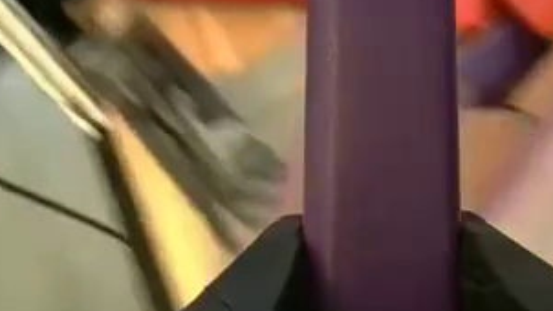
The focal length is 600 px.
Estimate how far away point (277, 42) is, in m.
0.359
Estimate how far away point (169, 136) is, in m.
0.361
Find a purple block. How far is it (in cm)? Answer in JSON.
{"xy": [383, 119], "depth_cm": 9.4}
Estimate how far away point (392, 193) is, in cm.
9.2
